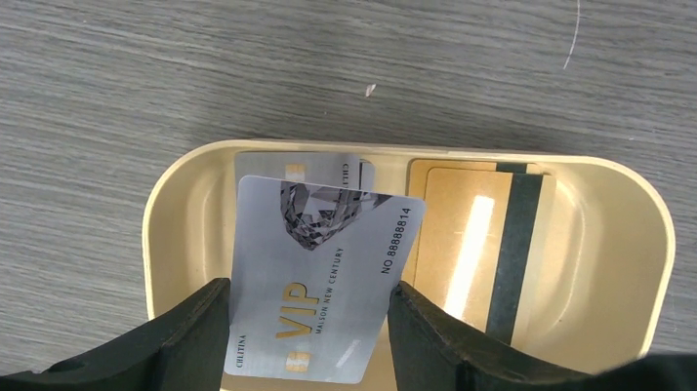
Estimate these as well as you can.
Operator: If the gold card at (471,270) were pushed straight toward the silver VIP card at (325,236), which way would it move from the camera's view, right or left?
Robot: Left
Operator: Scanning the image from left to right, would you reach the gold card at (471,270) after or before the gripper?
Robot: After
